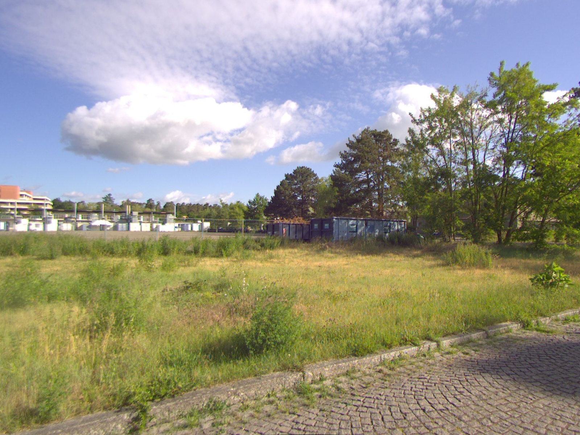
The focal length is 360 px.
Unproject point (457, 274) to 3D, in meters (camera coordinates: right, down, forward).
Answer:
(4.76, 1.57, 9.88)

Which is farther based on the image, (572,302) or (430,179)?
(430,179)

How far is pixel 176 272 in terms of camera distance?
992cm

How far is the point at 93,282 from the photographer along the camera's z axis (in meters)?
7.26

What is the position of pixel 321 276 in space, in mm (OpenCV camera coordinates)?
(901, 1592, 10052)

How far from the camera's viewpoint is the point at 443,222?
838 inches

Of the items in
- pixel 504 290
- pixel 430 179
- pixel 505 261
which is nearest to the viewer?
pixel 504 290

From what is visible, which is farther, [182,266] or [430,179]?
[430,179]

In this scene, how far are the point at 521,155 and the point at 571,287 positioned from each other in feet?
37.9

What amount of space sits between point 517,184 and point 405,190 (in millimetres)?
6733

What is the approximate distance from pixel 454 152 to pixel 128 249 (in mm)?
19839

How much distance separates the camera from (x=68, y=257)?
13260 mm

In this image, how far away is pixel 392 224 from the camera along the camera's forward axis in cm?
2439

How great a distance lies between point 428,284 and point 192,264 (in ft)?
26.1

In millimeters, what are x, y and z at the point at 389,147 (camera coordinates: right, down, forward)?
(18627, -12634, 65933)

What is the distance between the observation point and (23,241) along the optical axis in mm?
14769

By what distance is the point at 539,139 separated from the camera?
635 inches

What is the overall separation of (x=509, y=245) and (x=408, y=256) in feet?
21.0

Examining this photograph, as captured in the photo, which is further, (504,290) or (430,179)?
(430,179)

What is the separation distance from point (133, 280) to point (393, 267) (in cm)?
775

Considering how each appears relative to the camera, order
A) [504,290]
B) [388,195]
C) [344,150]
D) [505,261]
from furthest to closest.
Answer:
[344,150]
[388,195]
[505,261]
[504,290]

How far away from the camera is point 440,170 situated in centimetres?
1982

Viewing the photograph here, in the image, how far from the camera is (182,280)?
8687 millimetres
